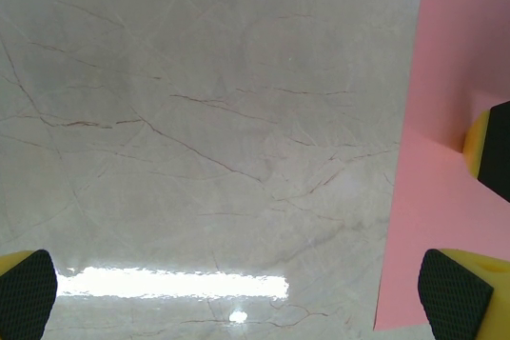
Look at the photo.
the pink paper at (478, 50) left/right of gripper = Right
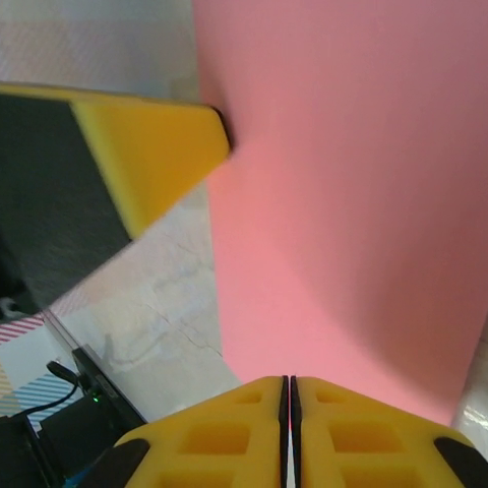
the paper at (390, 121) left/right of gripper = Right
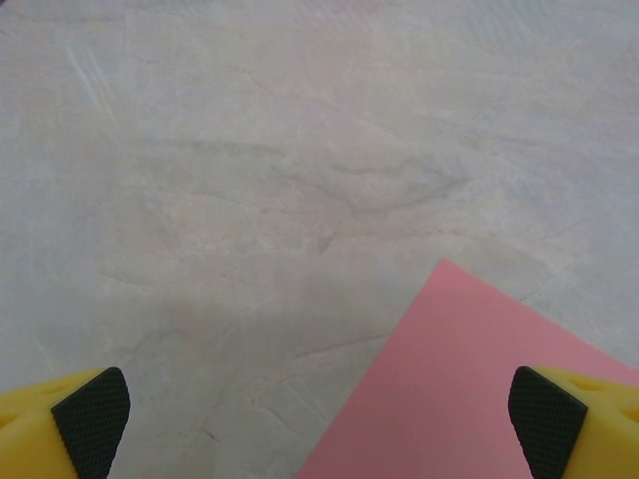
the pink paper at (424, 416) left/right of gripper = Right
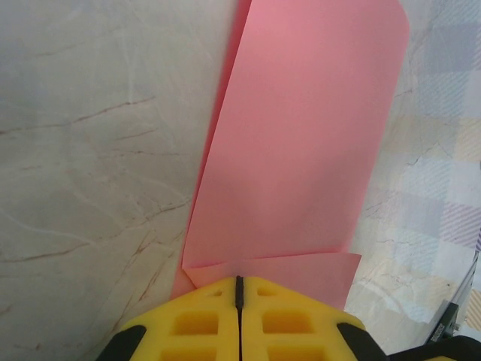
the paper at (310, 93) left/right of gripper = Right
